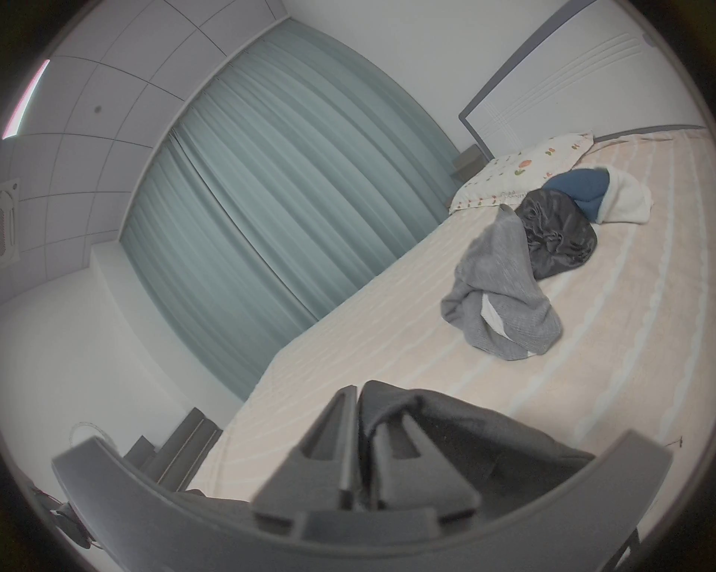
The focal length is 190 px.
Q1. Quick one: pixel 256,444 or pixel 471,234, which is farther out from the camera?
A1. pixel 471,234

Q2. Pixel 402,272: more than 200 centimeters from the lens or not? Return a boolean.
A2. false

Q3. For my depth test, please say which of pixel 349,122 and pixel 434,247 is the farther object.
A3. pixel 349,122

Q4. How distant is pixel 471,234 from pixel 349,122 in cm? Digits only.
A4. 124.2

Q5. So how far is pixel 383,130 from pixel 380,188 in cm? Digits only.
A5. 47.0

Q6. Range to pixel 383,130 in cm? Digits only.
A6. 117.1

